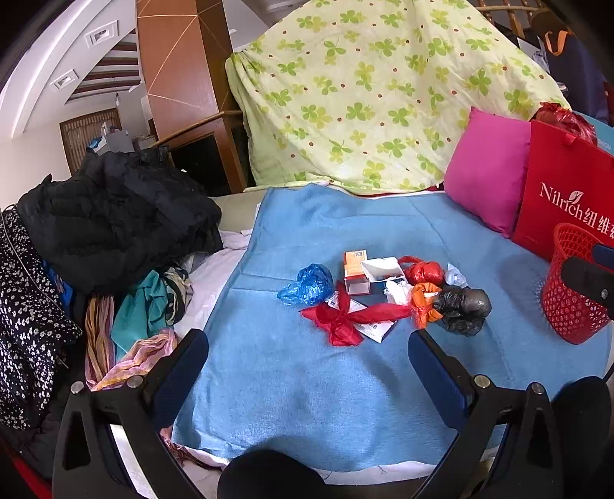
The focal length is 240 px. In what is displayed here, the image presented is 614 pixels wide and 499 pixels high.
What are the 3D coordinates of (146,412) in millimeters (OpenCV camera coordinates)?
(-50, 47, 50)

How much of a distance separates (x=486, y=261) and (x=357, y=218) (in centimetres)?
39.5

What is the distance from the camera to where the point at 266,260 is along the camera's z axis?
60.7 centimetres

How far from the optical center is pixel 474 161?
0.529 meters

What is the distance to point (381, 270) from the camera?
365mm

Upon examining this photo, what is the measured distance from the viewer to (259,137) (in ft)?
3.318

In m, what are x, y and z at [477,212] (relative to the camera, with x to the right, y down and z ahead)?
(0.509, -0.153, 0.551)

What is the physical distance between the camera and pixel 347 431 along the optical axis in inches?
9.58

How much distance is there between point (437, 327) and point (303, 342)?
0.225 metres

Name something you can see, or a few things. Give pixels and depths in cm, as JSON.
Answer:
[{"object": "clover-print quilt", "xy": [365, 96], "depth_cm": 85.3}, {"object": "tied red bag", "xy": [423, 271], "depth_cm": 38.1}, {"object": "blue blanket", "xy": [307, 384], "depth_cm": 31.2}, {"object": "pink pillow", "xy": [487, 172], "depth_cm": 47.5}, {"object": "black bag", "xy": [462, 306], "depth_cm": 30.4}, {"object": "blue plastic bag", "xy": [307, 284], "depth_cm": 39.5}]

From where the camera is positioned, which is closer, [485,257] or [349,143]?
[485,257]

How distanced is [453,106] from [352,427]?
105.5 centimetres

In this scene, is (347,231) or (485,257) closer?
(485,257)

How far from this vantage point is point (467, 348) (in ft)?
0.927

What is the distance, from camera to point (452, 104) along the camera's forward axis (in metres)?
0.636

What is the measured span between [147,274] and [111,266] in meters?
0.104

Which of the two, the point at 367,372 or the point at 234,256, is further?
the point at 234,256

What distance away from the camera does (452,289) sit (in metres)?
0.333
